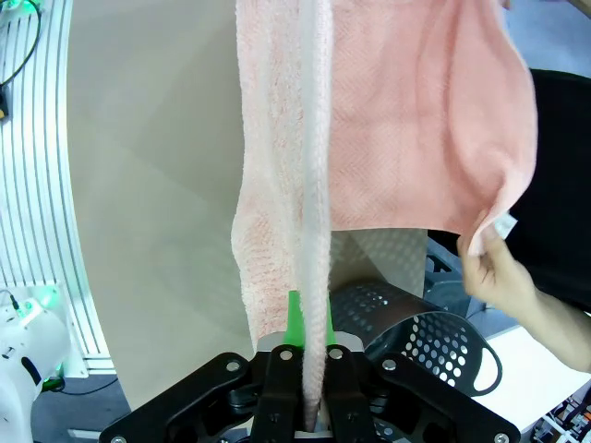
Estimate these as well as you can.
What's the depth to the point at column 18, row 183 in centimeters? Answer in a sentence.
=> I'd estimate 51.5 cm.
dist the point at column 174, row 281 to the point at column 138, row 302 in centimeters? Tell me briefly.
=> Estimated: 7.6 cm.
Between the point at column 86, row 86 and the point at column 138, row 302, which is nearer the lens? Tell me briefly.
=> Should be the point at column 86, row 86.
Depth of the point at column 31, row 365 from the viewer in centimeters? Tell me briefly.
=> Approximately 43.3 cm.
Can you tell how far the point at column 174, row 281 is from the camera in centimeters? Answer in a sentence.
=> Its depth is about 50.1 cm.
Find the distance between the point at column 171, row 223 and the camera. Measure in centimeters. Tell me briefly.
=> Roughly 48.1 cm.
